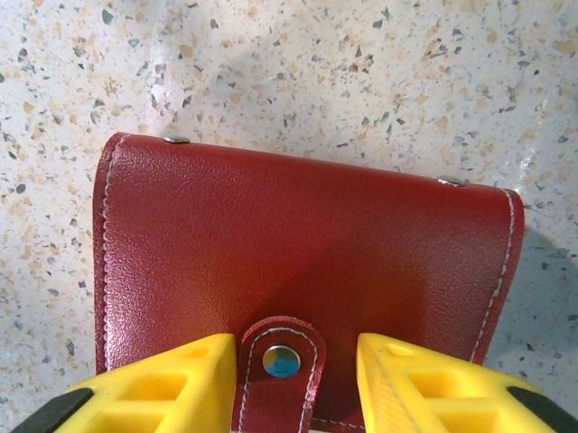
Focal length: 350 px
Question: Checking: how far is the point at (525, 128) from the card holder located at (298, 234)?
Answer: 7.2 centimetres

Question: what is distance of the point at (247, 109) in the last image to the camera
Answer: 10.2 centimetres

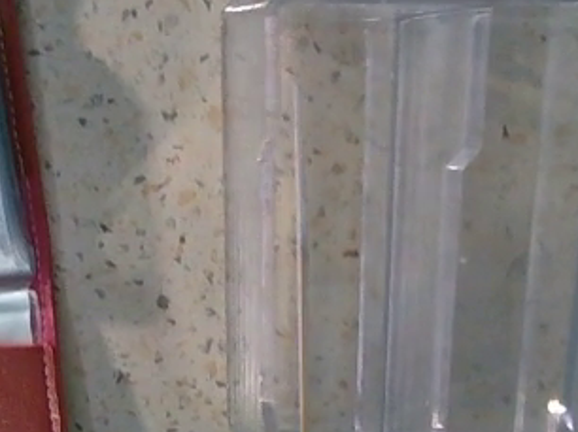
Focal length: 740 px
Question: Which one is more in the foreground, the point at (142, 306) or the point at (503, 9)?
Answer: The point at (503, 9)

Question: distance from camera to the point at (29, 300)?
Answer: 18.3 centimetres

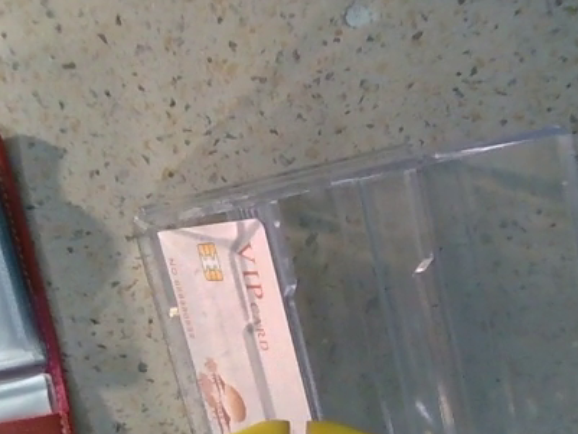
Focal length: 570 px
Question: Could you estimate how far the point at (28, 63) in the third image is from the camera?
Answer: 18.5 centimetres

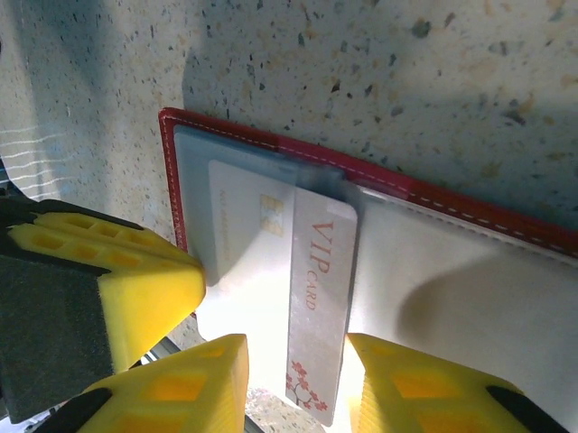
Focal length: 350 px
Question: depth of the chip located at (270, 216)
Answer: 10.0 centimetres

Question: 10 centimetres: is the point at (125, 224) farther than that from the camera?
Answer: Yes

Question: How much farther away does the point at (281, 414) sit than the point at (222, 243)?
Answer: 4.2 centimetres

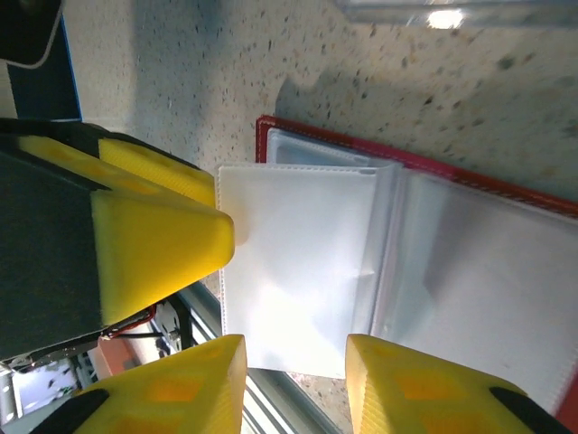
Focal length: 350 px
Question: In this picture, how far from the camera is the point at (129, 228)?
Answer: 8.6 centimetres

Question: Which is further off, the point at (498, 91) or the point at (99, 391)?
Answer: The point at (498, 91)

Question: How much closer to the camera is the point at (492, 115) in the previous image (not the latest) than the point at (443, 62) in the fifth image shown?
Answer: 4.0 centimetres

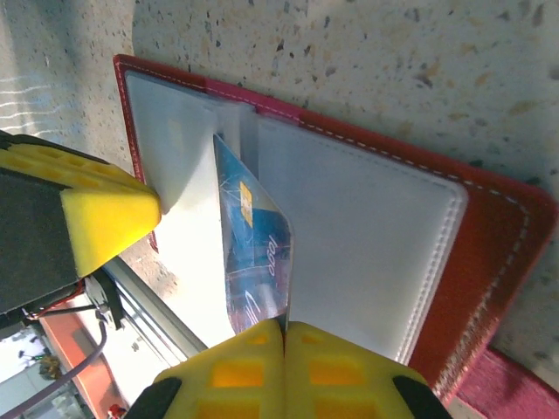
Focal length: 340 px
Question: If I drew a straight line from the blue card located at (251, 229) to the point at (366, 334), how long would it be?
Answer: 4.5 centimetres

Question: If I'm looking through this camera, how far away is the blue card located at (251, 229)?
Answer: 10.4 centimetres

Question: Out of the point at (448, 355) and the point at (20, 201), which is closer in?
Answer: The point at (448, 355)

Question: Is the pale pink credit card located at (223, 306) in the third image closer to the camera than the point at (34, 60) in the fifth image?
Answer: No

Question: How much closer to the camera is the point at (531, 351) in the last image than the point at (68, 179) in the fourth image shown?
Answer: 20.7 centimetres

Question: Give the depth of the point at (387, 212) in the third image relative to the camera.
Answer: 18.7 centimetres

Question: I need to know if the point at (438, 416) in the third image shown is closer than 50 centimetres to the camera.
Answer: Yes

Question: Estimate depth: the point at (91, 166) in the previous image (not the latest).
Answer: 9.6 centimetres

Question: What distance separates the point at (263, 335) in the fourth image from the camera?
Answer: 12.6 centimetres

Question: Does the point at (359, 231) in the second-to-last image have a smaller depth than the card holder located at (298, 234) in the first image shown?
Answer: No

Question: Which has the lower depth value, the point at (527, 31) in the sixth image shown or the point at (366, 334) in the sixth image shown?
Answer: The point at (527, 31) in the sixth image shown

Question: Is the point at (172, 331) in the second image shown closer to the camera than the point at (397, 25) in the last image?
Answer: No

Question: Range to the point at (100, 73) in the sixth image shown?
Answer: 17.2 centimetres

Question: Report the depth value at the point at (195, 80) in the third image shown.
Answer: 18.4 centimetres

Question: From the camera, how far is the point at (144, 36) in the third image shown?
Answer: 18.4 centimetres

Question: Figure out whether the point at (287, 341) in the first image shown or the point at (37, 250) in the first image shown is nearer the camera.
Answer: The point at (287, 341) in the first image shown

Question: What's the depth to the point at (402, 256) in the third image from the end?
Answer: 7.9 centimetres

